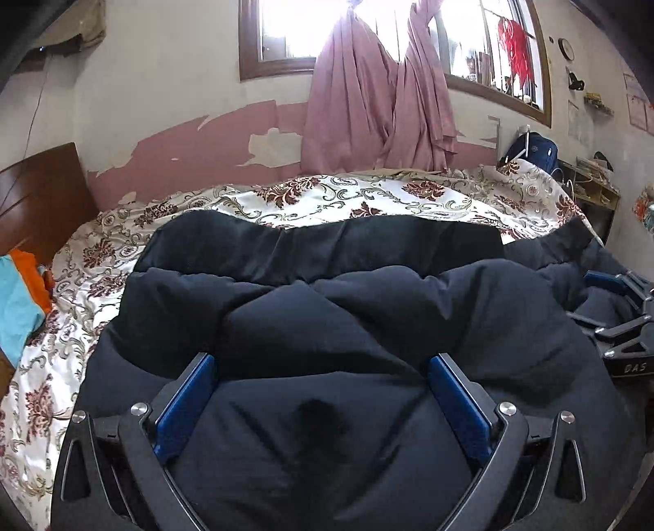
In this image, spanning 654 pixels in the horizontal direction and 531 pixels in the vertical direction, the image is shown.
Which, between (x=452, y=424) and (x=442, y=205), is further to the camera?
(x=442, y=205)

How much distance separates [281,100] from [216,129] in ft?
0.934

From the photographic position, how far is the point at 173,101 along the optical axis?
0.706 m

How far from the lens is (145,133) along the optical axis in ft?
2.462

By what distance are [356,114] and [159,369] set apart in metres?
1.005

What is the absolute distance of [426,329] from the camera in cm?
10.4

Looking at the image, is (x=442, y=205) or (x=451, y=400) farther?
(x=442, y=205)

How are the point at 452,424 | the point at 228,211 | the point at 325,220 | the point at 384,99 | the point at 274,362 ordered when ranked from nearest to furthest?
the point at 452,424
the point at 274,362
the point at 325,220
the point at 228,211
the point at 384,99

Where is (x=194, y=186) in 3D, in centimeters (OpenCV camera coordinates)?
(-55.9, -42.4, 94.1)

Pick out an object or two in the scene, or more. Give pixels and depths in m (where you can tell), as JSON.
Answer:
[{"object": "bed", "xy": [368, 200], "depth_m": 0.672}, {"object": "dark padded coat", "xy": [327, 319]}]

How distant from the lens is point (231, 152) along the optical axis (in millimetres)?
887

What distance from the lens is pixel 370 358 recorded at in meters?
0.096

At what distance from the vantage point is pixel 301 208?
656 mm

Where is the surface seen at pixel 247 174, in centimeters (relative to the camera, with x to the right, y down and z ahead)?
(-31.5, -45.8, 94.9)

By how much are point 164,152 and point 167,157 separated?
0.031 m

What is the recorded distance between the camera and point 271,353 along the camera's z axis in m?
0.101

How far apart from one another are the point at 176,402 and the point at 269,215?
0.642 m

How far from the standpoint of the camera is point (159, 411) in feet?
0.202
